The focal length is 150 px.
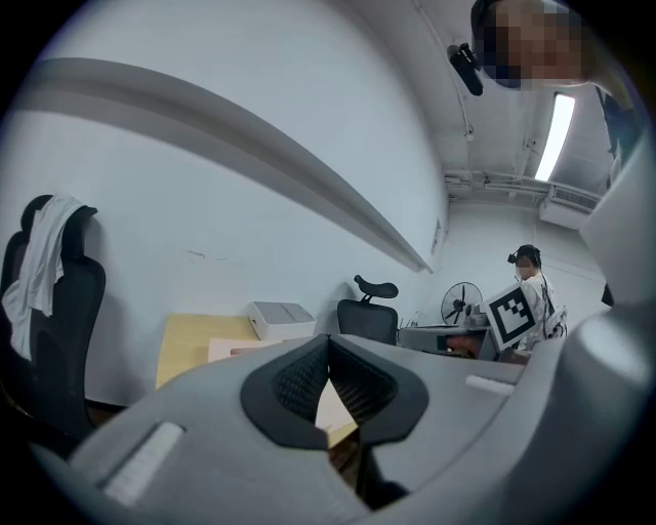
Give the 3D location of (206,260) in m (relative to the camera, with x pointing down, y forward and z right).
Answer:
(0.001, 0.536, -0.501)

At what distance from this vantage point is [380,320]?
3.746ft

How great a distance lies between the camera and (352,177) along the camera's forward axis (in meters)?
0.750

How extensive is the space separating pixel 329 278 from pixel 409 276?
1735 mm

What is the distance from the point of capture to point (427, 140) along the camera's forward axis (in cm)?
160.1

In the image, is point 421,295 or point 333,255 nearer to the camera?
point 333,255

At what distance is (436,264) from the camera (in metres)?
2.995

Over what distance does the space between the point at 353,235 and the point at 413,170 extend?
1018 millimetres

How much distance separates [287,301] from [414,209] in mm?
1525

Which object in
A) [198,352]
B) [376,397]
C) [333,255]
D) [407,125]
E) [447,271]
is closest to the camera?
[376,397]

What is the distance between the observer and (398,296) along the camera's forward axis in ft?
6.736

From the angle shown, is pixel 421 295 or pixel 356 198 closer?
pixel 356 198

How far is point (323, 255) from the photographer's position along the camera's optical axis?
95.9 cm

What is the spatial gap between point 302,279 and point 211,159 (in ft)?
2.415

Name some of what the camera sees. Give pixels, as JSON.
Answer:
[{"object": "table", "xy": [190, 342]}]

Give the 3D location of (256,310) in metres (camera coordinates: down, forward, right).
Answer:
(0.222, 0.638, -0.324)

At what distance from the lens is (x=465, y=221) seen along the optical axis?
296.1 centimetres

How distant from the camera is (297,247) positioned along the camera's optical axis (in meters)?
0.821
